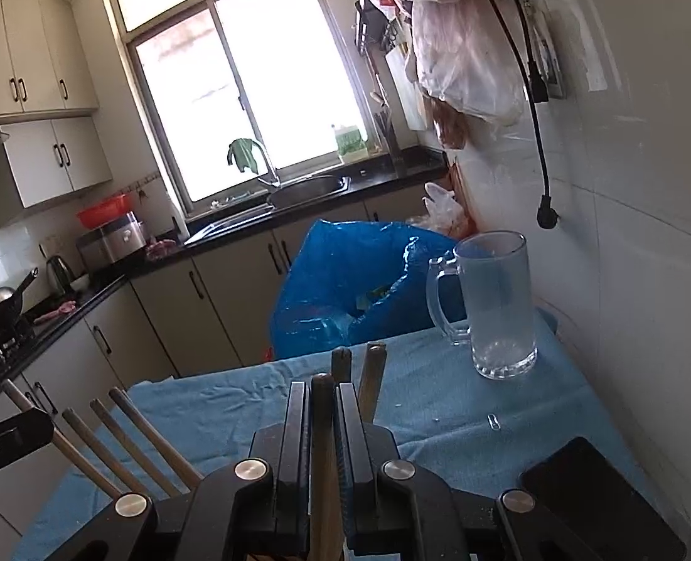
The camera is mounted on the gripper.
Ranking the phone at (605, 512) and the spot at pixel (564, 490) by depth, the farther comes out as the spot at pixel (564, 490).
The vector from the phone at (605, 512) to the spot at pixel (408, 151) has a length of 1.769 meters.
The vector from the spot at pixel (456, 236) to the spot at pixel (332, 12) has a length of 1.343 meters.
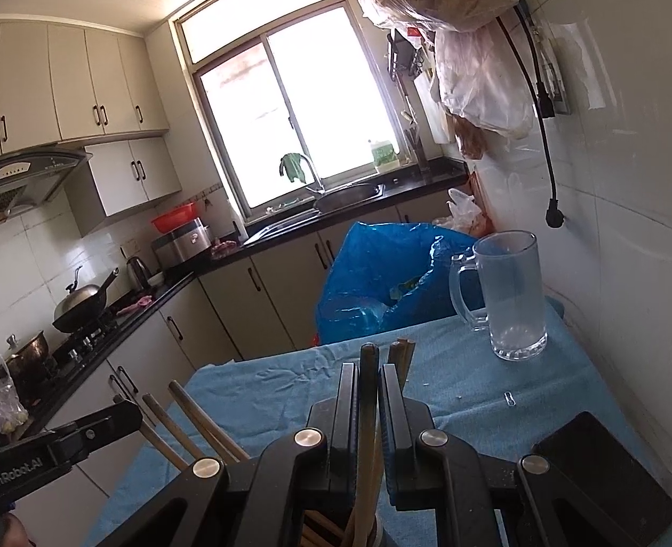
Ranking the spot at pixel (336, 529) and the small clip at (511, 399) by depth, the farther comes out as the small clip at (511, 399).
The vector from the small clip at (511, 399) to the spot at pixel (336, 529) has a length of 0.238 meters.
The vector from the spot at pixel (225, 348) to the spot at pixel (586, 330) has a length of 1.691 meters.
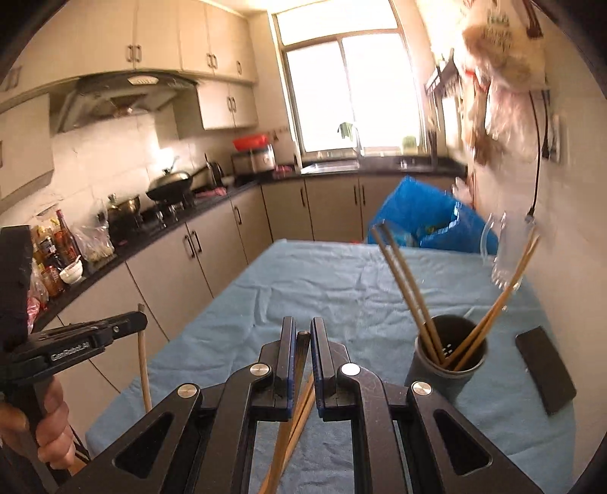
Ranking the spot at pixel (199, 102) and the dark cylindrical utensil holder at (447, 361) by depth, the farther comes out as the spot at pixel (199, 102).
The vector from the dark cylindrical utensil holder at (447, 361) to the spot at pixel (477, 334) has a length of 0.045 meters.
The vector from the spot at pixel (447, 395) to the spot at pixel (468, 405) has a length of 0.073 meters.
